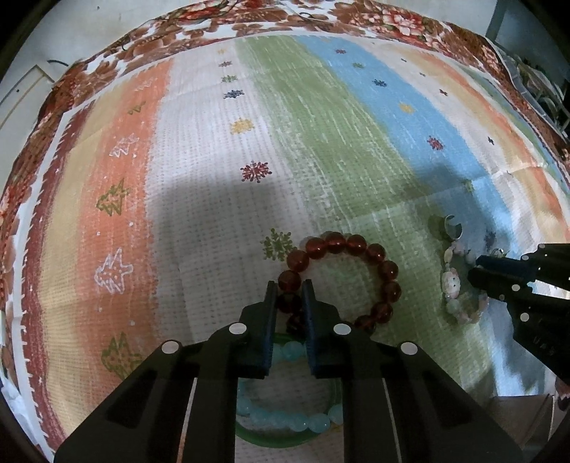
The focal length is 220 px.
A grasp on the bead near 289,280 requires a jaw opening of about 1.3 cm.
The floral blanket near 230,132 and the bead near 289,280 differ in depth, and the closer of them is the bead.
